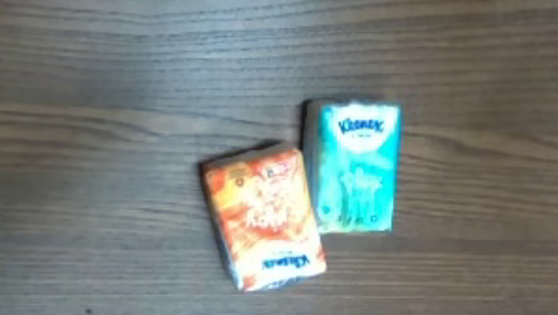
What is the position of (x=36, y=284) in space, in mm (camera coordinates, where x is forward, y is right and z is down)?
(332, -134, 69)

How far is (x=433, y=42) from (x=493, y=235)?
138 millimetres

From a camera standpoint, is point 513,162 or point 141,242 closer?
point 141,242

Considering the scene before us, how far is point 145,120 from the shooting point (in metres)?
0.331

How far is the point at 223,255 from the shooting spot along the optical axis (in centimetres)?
36.2

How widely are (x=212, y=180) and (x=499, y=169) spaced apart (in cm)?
19.8

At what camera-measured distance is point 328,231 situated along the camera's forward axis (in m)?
0.349

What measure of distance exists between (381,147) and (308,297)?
10.8cm

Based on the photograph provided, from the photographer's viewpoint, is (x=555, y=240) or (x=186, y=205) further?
(x=555, y=240)

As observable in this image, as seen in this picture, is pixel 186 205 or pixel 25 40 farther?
pixel 186 205

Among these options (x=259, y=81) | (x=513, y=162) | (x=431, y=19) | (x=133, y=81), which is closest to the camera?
(x=133, y=81)

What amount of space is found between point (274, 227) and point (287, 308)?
73mm

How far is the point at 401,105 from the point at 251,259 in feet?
0.432

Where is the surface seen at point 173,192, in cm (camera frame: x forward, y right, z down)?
(34.4, -6.0, 1.9)

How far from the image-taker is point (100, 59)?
0.318 meters

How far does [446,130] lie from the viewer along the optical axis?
390mm

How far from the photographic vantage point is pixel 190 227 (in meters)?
0.352

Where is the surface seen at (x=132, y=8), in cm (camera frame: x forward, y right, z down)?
(31.7, -7.9, -7.9)

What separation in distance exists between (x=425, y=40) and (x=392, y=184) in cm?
9.3

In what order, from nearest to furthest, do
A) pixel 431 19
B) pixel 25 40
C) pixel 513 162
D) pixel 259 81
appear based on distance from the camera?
pixel 25 40
pixel 259 81
pixel 431 19
pixel 513 162

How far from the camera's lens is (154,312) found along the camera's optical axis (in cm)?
35.6

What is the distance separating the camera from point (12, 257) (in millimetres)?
325

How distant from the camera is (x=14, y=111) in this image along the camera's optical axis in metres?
0.310
